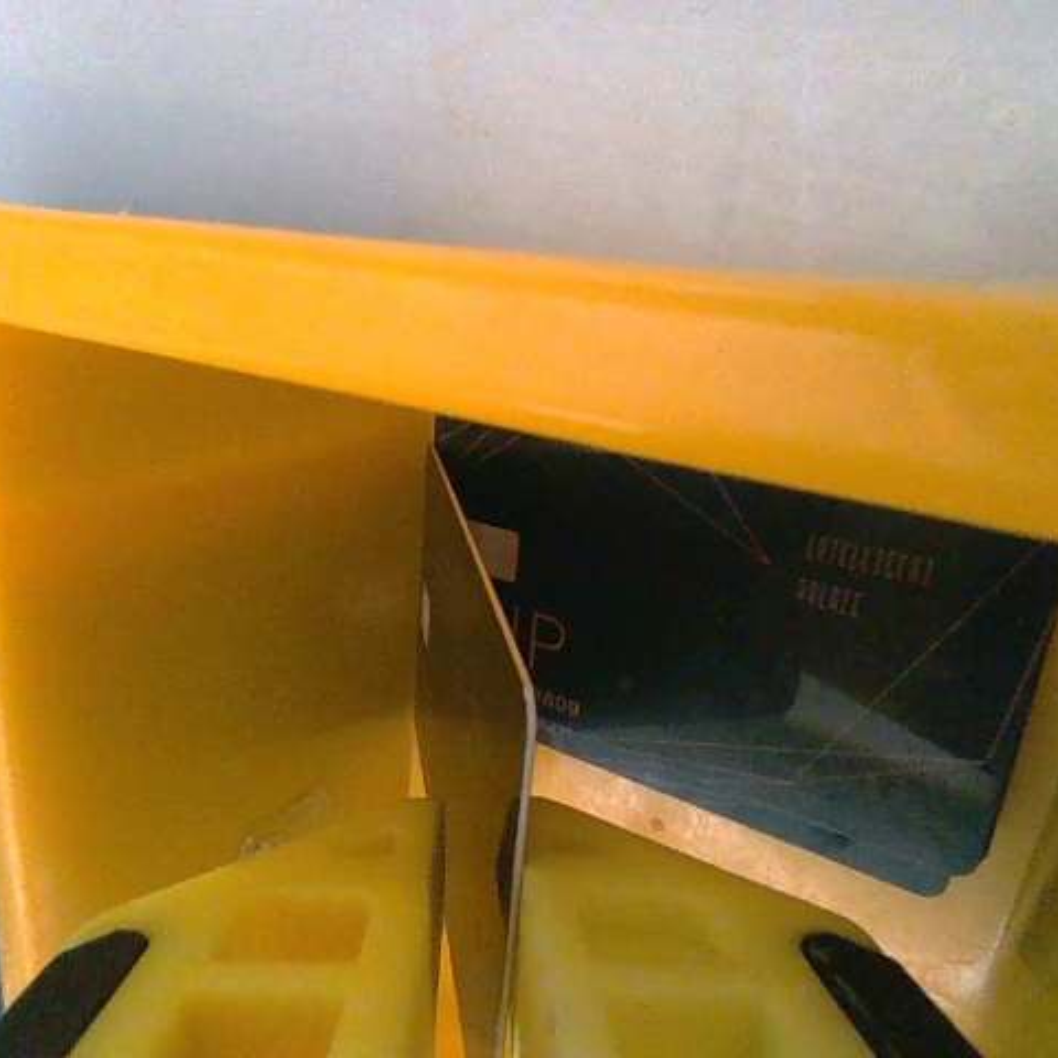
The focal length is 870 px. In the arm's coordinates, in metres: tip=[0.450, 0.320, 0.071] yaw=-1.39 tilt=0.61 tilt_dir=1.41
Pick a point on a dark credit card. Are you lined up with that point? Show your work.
Dark credit card: at (479, 728)
Where the gripper would land if lowered straight down: (505, 811)
Gap right in the picture ≈ -0.006 m
Gap up in the picture ≈ 0.008 m
Picture right, in the arm's axes = (cos(yaw), sin(yaw)) = (cos(-1.39), sin(-1.39)) = (0.180, -0.984)
Picture up, in the arm's axes = (-sin(yaw), cos(yaw)) = (0.984, 0.180)
Move = gap right * picture right + gap up * picture up = -0.006 * (0.180, -0.984) + 0.008 * (0.984, 0.180) = (0.007, 0.007) m
New position = tip + move = (0.450, 0.320) + (0.007, 0.007) = (0.457, 0.327) m
Distance to move = sqrt(0.007^2 + 0.007^2) = 0.010 m
Lined up (within 0.02 m)? 0.010 < 0.02, so yes
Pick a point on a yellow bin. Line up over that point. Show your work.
Yellow bin: at (159, 662)
Where the gripper would land if lowered straight down: (505, 811)
Gap right in the picture ≈ -0.044 m
Gap up in the picture ≈ 0.012 m
Picture right, in the arm's axes = (cos(yaw), sin(yaw)) = (cos(-1.39), sin(-1.39)) = (0.180, -0.984)
Picture up, in the arm's axes = (-sin(yaw), cos(yaw)) = (0.984, 0.180)
Move = gap right * picture right + gap up * picture up = -0.044 * (0.180, -0.984) + 0.012 * (0.984, 0.180) = (0.004, 0.045) m
New position = tip + move = (0.450, 0.320) + (0.004, 0.045) = (0.454, 0.365) m
Distance to move = sqrt(0.004^2 + 0.045^2) = 0.045 m
Already lined up (within 0.02 m)? 0.045 >= 0.02, so no
